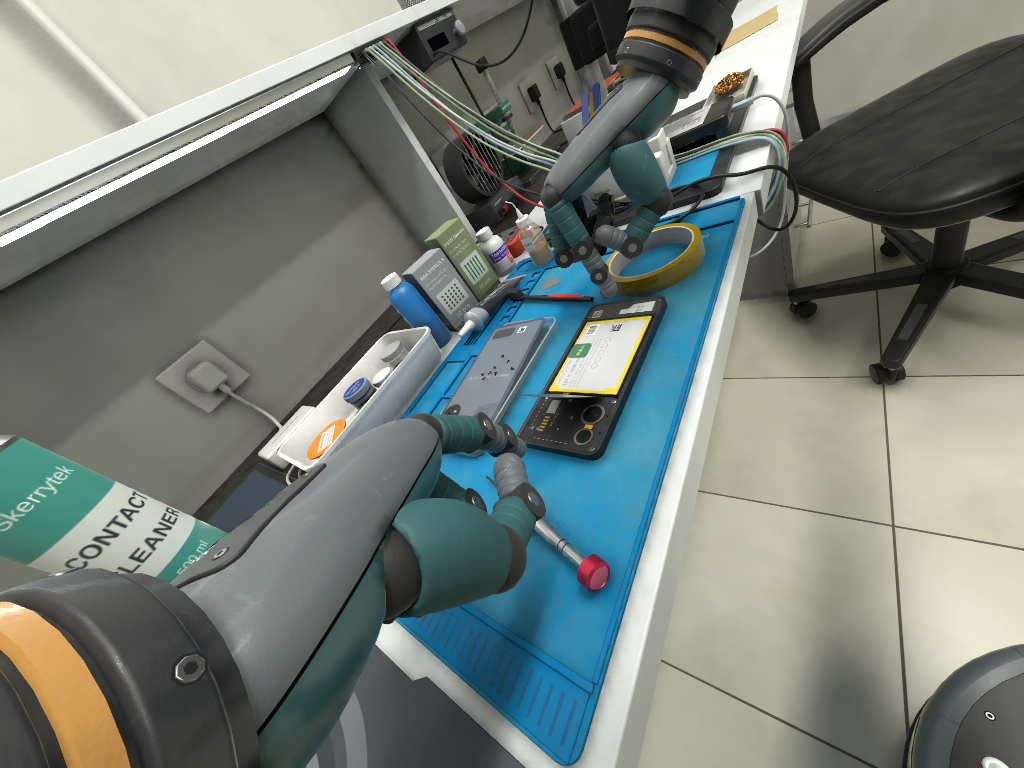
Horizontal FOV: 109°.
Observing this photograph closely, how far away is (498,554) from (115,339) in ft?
2.26

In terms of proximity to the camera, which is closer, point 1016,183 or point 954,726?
point 954,726

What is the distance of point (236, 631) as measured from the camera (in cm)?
5.9

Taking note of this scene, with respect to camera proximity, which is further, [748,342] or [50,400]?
[748,342]

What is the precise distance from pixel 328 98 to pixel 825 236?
1595 millimetres

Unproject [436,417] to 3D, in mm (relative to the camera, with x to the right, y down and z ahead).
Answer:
(-31, 14, 149)

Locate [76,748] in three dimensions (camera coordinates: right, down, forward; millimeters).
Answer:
(-46, 38, 38)

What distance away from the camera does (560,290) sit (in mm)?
430

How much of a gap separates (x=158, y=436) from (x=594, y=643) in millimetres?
675

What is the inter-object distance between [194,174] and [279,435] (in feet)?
1.33

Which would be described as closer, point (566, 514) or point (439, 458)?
point (439, 458)

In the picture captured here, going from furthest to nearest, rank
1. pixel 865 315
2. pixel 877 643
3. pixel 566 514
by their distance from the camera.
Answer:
pixel 865 315 > pixel 877 643 > pixel 566 514

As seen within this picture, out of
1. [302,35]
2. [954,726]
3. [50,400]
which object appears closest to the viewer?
[954,726]

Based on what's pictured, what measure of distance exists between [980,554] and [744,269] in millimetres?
774

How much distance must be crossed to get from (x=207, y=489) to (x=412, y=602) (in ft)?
2.25

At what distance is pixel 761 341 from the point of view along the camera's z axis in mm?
1151

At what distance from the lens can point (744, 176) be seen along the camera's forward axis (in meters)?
0.39

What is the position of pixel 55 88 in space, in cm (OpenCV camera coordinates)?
(-58.9, -38.2, 47.2)

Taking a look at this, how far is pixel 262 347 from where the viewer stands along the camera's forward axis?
639mm

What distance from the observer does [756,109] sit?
49.7 centimetres

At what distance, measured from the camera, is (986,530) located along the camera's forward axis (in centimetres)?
64.1

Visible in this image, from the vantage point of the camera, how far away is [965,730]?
40.2cm

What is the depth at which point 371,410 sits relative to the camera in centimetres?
40.1
